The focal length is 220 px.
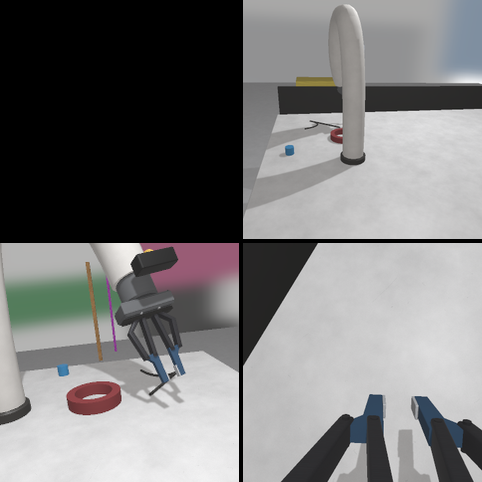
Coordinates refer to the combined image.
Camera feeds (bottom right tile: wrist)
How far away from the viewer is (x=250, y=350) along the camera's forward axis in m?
0.518

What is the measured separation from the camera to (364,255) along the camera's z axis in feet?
0.928

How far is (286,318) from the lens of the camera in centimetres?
27.9

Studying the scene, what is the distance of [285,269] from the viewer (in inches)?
20.21

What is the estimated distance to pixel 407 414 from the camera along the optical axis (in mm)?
222

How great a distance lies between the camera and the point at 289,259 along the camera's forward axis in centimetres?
51.1

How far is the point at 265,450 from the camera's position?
0.786ft

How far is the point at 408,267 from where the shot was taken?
0.871 ft

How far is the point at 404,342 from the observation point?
24.1 centimetres
